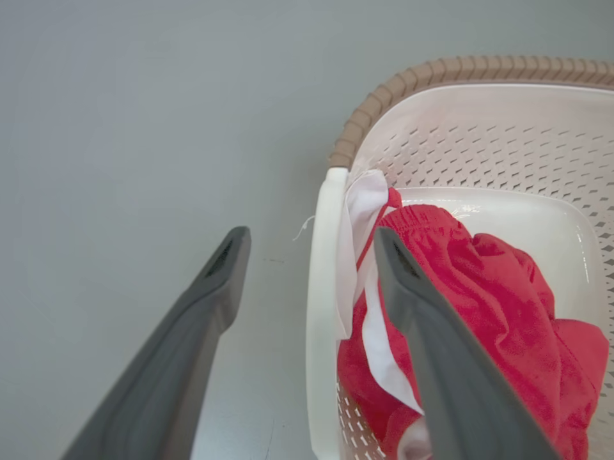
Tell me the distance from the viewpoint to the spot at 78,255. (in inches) 10.0 in.
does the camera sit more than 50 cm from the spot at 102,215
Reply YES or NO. NO.
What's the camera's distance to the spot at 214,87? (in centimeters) 29.1 cm.
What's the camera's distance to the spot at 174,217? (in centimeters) 26.6 cm.
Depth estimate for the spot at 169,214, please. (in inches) 10.5 in.
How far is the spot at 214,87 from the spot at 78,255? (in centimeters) 19.2 cm.
